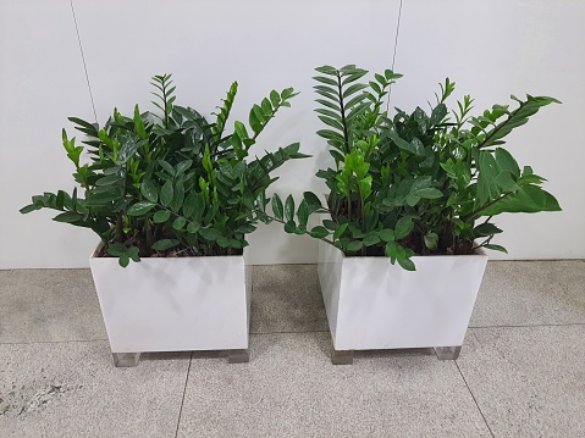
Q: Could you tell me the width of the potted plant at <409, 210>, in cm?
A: 72.7 cm
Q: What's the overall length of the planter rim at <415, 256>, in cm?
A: 42.0 cm
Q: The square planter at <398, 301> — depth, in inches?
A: 60.8 in
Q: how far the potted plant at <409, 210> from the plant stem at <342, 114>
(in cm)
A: 31.0 cm
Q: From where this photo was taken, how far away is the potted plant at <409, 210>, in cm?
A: 147.1 cm
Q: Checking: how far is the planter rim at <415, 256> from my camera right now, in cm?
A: 149.0 cm
